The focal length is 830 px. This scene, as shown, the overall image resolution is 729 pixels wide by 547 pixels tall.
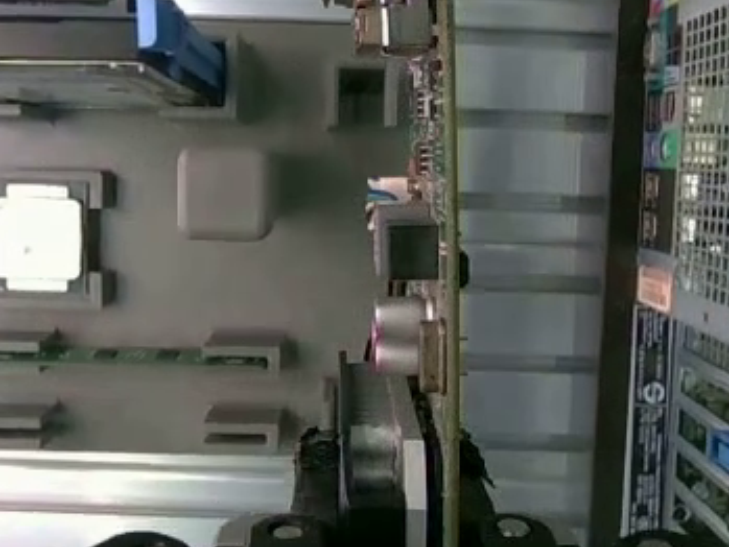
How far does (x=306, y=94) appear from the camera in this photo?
38.8 centimetres

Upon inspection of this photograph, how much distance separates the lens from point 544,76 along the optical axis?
39.5 centimetres

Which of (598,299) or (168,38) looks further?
(598,299)

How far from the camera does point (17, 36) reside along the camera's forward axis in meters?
0.237

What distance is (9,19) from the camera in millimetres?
237

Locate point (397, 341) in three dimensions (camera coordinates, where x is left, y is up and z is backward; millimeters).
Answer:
(-5, -11, -133)

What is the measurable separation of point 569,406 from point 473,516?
1.020 feet

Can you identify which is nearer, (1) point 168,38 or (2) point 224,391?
(1) point 168,38

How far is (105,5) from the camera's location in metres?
0.237

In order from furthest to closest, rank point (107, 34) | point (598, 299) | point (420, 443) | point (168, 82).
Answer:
point (598, 299), point (168, 82), point (107, 34), point (420, 443)

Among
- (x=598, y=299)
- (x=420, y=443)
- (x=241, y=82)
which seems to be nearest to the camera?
(x=420, y=443)

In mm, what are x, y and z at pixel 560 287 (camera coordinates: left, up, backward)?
(-96, -6, -408)

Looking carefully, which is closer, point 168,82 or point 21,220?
point 168,82

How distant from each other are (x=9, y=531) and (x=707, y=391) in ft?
1.112

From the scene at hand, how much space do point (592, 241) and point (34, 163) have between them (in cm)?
27.2

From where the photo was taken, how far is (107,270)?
39.4 cm

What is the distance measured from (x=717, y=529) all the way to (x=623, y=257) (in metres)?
0.125

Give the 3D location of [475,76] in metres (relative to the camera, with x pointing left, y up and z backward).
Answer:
(-0.054, 0.096, -0.394)

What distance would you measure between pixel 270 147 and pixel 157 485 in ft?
0.586

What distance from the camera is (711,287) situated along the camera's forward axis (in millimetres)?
313

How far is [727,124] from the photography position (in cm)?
30.0

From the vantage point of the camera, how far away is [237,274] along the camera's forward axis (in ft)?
1.306

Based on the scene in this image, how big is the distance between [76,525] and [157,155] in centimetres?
19.2
